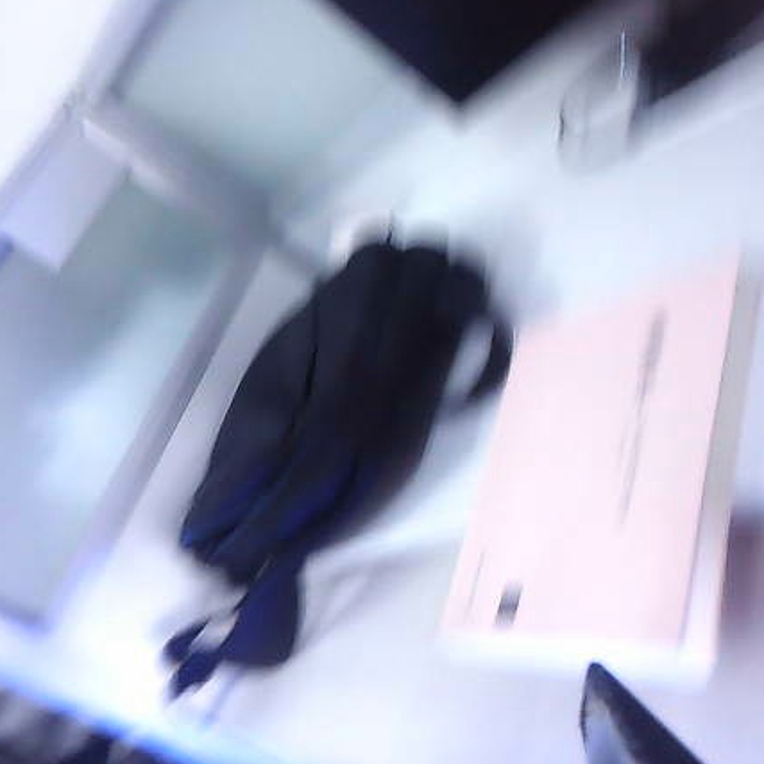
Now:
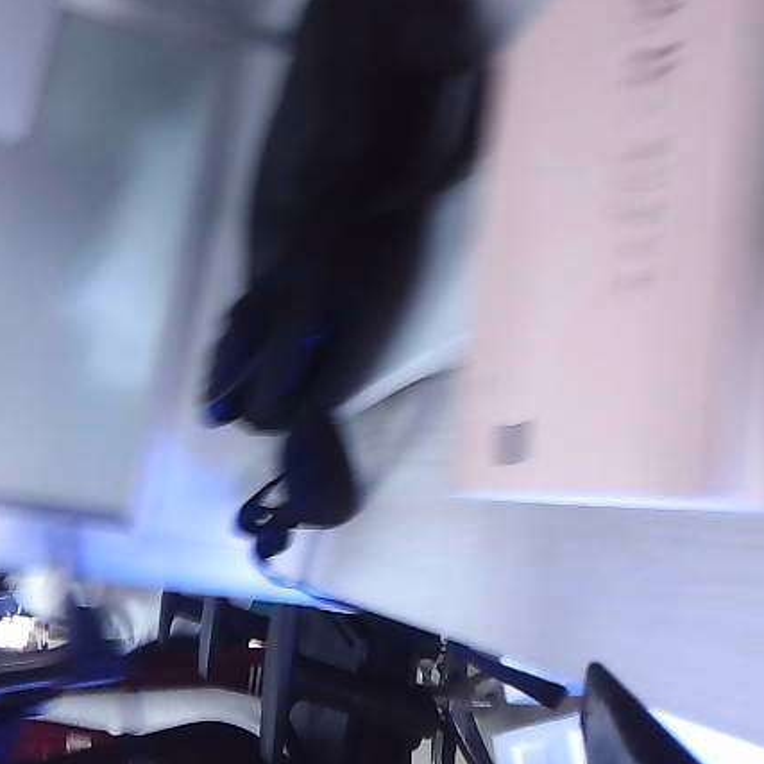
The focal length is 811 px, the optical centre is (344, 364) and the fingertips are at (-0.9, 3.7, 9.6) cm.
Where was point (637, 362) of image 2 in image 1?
[615, 561]
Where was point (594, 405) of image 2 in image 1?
[578, 582]
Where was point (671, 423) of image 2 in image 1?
[643, 601]
